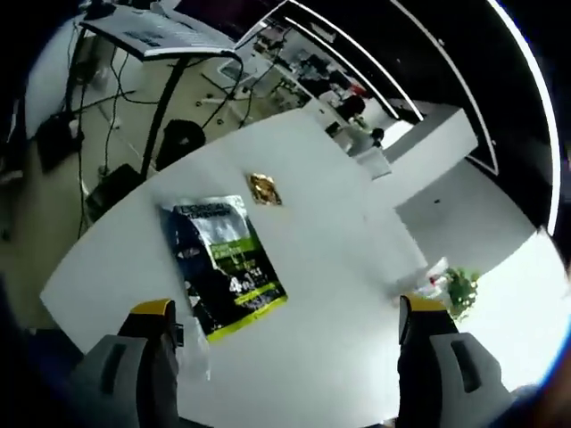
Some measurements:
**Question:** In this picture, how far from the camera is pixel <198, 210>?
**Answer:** ~21 cm

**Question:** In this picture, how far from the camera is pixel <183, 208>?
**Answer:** ~19 cm

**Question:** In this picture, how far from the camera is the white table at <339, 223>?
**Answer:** ~45 cm

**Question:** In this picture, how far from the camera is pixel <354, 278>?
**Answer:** ~36 cm

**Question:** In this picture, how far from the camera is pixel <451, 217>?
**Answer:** ~223 cm

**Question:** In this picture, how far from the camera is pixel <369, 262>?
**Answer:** ~45 cm

